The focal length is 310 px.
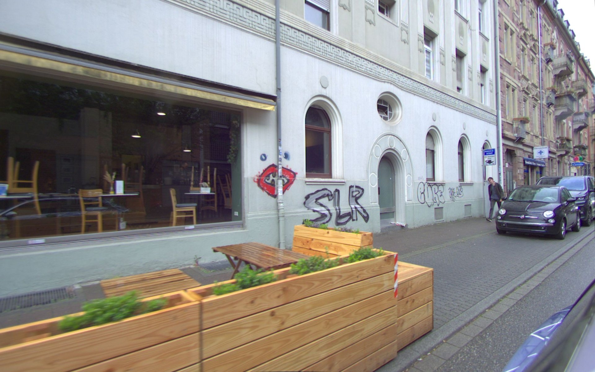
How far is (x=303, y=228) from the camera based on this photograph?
290 inches

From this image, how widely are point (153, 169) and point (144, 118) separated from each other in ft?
7.00

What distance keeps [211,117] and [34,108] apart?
5.18 metres

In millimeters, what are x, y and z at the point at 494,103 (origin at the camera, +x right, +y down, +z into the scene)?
(10772, -4088, 16521)

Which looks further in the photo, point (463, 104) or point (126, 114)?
point (463, 104)

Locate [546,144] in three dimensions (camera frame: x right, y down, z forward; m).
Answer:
(17.23, -2.48, 20.94)

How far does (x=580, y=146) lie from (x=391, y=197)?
35.2 metres

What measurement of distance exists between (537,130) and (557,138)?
196 inches

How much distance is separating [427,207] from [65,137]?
40.9ft

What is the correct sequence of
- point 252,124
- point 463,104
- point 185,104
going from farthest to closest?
point 463,104
point 252,124
point 185,104

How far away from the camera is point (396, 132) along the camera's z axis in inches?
403

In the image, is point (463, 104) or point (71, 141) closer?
point (71, 141)

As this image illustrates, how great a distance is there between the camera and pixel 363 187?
352 inches

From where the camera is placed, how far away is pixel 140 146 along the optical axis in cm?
1117

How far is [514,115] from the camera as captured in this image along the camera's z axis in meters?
18.8

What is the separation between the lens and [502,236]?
29.3 ft

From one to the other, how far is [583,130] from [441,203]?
37227mm

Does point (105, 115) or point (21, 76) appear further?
point (105, 115)

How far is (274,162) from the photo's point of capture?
699 cm

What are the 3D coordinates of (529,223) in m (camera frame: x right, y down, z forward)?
(6.62, 1.10, 8.64)

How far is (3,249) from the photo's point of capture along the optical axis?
4078 millimetres

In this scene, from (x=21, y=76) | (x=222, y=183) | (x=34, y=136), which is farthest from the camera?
(x=34, y=136)

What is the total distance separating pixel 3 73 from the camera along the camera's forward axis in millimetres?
4444
